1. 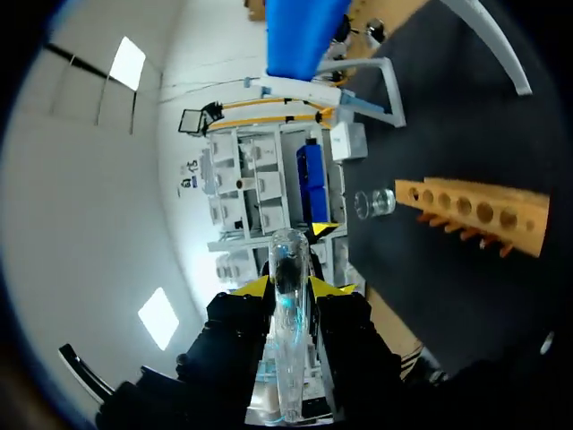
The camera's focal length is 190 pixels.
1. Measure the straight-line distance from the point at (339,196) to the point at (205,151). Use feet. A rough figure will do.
approximately 6 ft
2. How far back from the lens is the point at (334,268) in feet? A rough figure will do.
approximately 8 ft
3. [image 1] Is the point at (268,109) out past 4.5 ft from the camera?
yes
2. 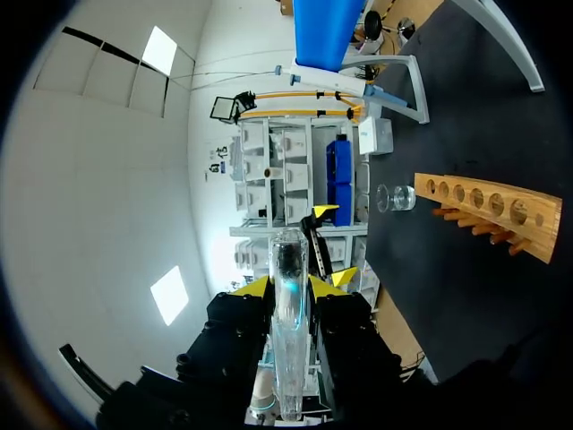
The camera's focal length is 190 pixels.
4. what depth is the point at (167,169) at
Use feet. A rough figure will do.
approximately 6 ft
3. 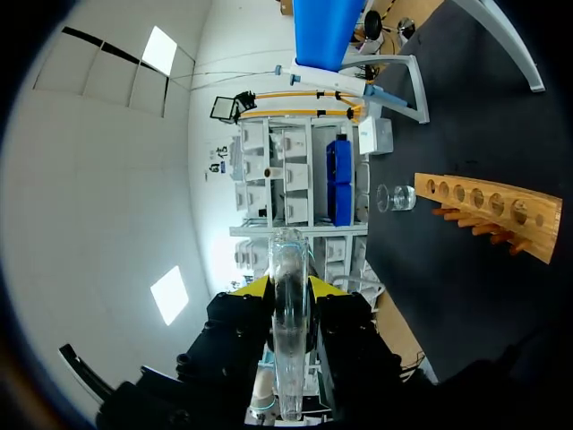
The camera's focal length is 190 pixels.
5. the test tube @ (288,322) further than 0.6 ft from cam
no
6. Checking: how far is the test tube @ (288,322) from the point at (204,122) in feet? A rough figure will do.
approximately 9 ft
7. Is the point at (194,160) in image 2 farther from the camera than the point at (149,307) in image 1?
yes
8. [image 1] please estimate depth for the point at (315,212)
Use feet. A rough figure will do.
approximately 6 ft
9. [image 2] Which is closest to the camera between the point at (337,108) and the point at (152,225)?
the point at (152,225)
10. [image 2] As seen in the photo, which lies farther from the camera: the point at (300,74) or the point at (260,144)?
the point at (260,144)
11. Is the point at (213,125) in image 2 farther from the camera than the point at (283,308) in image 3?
yes
